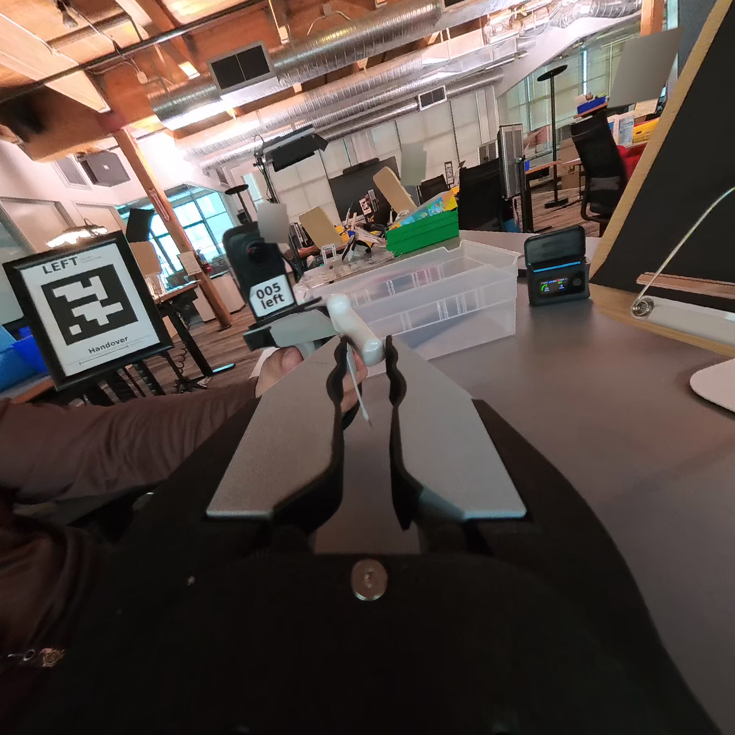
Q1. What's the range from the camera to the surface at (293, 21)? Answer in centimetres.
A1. 381.8 cm.

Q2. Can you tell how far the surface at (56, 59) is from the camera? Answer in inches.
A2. 129.1 in.

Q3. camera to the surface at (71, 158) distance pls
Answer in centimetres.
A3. 473.9 cm.

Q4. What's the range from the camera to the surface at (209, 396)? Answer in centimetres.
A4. 36.5 cm.

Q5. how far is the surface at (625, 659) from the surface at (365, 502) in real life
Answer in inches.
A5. 8.4 in.

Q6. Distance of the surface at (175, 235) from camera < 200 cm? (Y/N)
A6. N.

